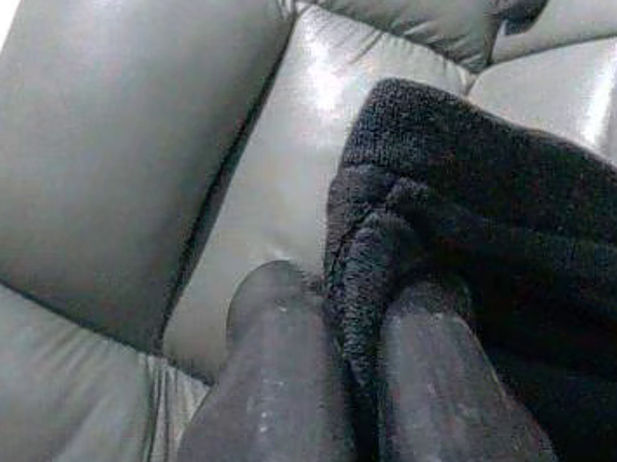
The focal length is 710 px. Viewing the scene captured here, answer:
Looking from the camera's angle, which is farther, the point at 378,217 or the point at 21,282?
the point at 21,282

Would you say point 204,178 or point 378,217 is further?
point 204,178

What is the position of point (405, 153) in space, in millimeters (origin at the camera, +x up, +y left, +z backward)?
(9, -11, -81)

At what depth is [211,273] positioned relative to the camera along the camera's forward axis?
0.908 meters

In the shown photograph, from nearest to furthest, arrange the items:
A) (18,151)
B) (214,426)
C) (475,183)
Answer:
1. (214,426)
2. (475,183)
3. (18,151)

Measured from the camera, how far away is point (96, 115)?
877mm

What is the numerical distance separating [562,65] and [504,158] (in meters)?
0.712

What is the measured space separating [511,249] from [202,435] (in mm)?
48

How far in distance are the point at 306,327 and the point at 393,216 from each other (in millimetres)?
18

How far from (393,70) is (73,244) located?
0.462 m

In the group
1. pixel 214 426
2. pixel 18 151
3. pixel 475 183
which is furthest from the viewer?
pixel 18 151

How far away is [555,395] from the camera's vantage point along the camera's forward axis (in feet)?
0.325

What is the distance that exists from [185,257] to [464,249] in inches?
34.20

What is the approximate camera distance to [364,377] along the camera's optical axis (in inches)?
2.74

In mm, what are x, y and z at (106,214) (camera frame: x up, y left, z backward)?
(21, 256, -888)

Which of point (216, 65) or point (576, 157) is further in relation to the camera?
point (216, 65)

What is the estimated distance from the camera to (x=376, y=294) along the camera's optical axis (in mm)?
75

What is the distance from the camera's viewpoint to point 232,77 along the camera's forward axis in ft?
2.985

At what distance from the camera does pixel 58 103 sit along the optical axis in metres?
0.878

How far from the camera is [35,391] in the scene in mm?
868

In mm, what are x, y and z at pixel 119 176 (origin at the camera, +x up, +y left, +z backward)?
(69, 240, -885)

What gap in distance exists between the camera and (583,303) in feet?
0.319
